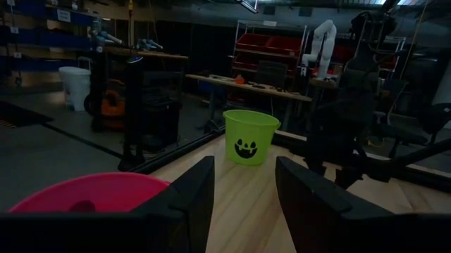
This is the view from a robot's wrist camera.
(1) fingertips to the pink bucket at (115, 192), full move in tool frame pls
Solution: Left by 14.1 centimeters, down by 10.5 centimeters, forward by 12.7 centimeters.
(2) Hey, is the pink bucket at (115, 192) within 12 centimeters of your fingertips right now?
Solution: No.
